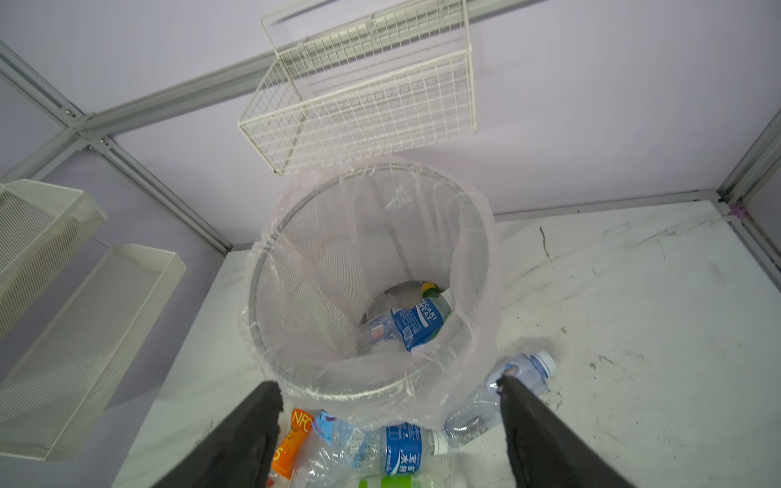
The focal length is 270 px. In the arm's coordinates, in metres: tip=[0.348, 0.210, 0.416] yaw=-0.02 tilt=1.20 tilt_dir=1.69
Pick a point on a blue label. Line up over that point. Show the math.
Blue label: at (405, 441)
Spot straight below the gripper: (477, 464)
Offset right in the image ≈ -0.082 m
Offset up in the image ≈ 0.021 m
Image right, in the arm's axes = (cos(yaw), sin(yaw)) = (cos(-0.02), sin(-0.02)) = (1.000, -0.020)
Image up, in the arm's axes = (-sin(yaw), cos(yaw)) = (0.020, 1.000)
Move = offset right · image right + offset up · image up = -0.082 · (1.000, -0.020) + 0.021 · (0.020, 1.000) = (-0.082, 0.023) m
New position = tip + move = (0.348, 0.210) + (-0.082, 0.023) = (0.266, 0.233) m
Length of the move = √((-0.082)² + 0.023²) = 0.085 m
Lined up before the move (within 0.02 m)? 0.085 ≥ 0.02, so no
